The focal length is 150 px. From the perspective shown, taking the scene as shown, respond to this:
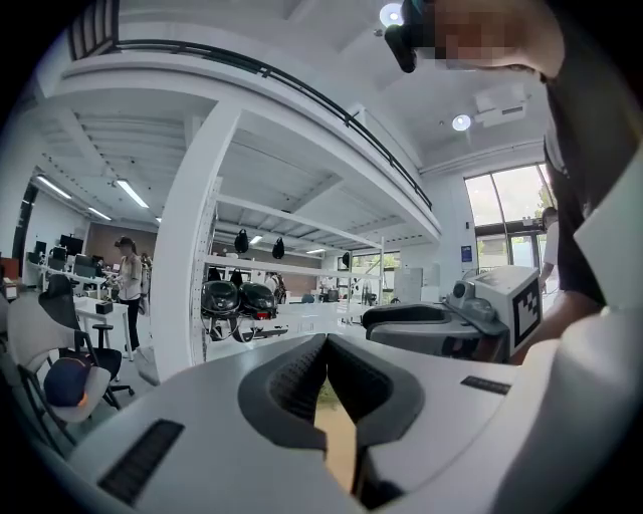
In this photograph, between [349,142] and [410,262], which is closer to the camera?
[349,142]

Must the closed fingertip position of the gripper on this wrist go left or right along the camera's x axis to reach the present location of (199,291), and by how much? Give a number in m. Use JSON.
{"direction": "left", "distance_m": 0.776}

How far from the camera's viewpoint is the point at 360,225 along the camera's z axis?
12.874 ft

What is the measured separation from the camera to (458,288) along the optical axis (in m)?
0.158

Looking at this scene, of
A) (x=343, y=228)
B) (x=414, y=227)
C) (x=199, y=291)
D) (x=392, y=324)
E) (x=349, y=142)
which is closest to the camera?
(x=392, y=324)

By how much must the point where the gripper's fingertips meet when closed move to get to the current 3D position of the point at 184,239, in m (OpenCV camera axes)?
(-0.775, -0.155, 0.555)

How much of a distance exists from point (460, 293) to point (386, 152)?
332.4cm

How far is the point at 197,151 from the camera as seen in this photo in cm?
68.3

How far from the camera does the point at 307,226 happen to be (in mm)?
1410

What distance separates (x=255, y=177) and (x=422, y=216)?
3.308 m

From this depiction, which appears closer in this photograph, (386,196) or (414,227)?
(386,196)

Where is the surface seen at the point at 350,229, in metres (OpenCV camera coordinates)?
(0.764, -0.801, 4.195)

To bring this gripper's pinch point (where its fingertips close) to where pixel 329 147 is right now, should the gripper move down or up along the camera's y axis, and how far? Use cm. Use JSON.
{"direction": "up", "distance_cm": 119.3}

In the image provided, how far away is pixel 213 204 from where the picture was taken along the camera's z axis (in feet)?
2.794

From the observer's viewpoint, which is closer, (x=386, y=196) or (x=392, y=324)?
(x=392, y=324)

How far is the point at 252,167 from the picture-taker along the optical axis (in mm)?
1907

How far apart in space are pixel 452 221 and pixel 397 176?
2.914 m

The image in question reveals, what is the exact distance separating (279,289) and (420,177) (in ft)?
17.074

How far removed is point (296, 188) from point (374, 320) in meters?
2.669

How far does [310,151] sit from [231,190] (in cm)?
196.6

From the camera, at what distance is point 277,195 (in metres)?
2.678

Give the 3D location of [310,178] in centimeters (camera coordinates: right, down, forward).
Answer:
(-18.6, -122.8, 217.4)

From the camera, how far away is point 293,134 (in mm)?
1153

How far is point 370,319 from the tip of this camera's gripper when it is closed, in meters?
0.077

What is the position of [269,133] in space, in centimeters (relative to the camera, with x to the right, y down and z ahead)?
(-49.4, -116.0, 113.1)

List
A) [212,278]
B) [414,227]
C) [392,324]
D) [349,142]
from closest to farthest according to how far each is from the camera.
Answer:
[392,324], [212,278], [349,142], [414,227]

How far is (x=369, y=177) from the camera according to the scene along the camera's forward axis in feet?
5.663
